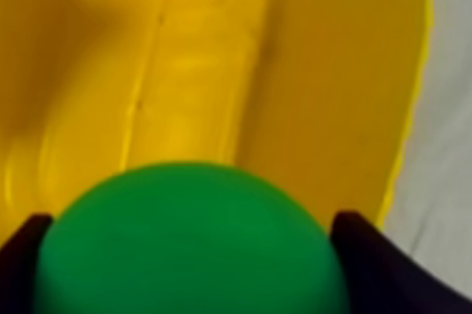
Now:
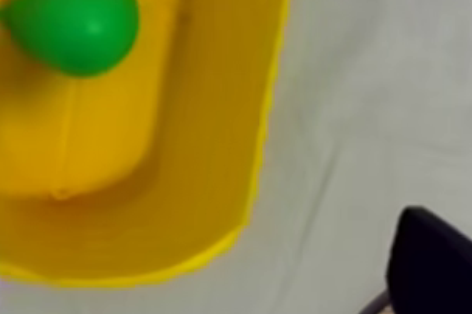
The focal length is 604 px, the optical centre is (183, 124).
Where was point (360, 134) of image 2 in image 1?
[453, 189]
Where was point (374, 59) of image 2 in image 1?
out of view
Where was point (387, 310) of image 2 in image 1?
out of view
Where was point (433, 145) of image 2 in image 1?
out of view
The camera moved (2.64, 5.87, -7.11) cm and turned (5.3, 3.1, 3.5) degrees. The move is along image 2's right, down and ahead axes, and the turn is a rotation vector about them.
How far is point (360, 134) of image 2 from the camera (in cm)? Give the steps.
Match in image 1: (453, 189)
Lens distortion: too large to triangulate
Depth ≈ 43.7 cm
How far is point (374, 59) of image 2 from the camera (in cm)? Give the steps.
Match in image 1: out of view, so can't triangulate
Depth ≈ 44.0 cm
